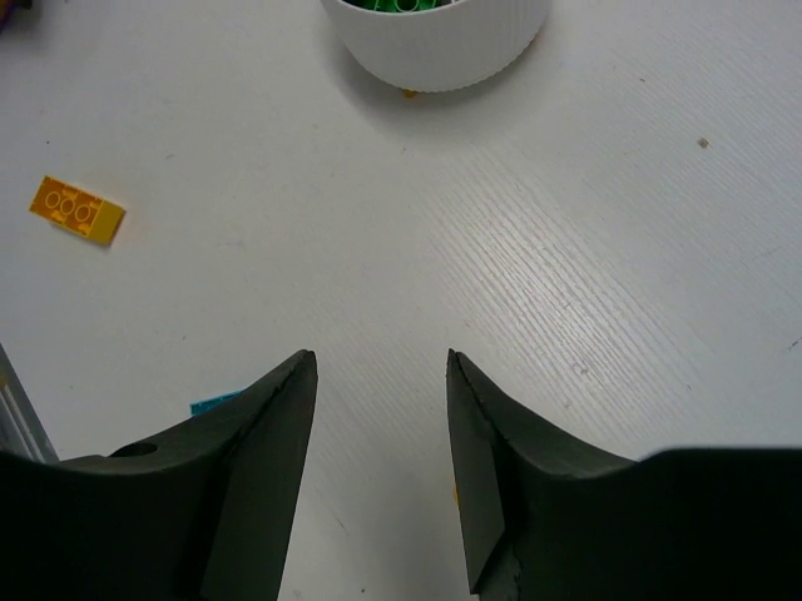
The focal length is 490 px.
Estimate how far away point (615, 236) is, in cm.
29.9
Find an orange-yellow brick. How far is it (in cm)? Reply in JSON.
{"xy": [88, 215], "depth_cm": 36.5}
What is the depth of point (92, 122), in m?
0.404
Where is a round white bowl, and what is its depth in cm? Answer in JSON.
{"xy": [444, 49], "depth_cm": 27.2}
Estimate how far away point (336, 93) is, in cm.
35.7
